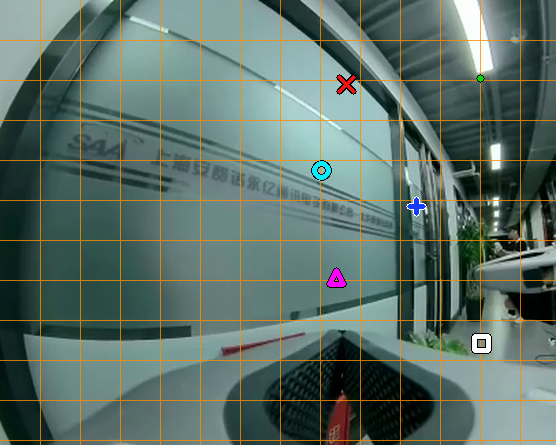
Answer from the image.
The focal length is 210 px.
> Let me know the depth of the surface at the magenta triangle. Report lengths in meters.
The depth is 1.01 m.
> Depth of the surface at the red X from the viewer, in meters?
Its depth is about 1.29 m.
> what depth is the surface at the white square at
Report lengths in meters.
Roughly 1.57 m from the viewpoint.
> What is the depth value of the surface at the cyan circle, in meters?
It's roughly 1.03 m from the lens.
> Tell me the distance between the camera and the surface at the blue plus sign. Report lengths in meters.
It's 1.72 m away.
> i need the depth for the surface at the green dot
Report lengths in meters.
Roughly 1.52 m from the viewpoint.
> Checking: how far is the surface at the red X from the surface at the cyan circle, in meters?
About 0.81 m.
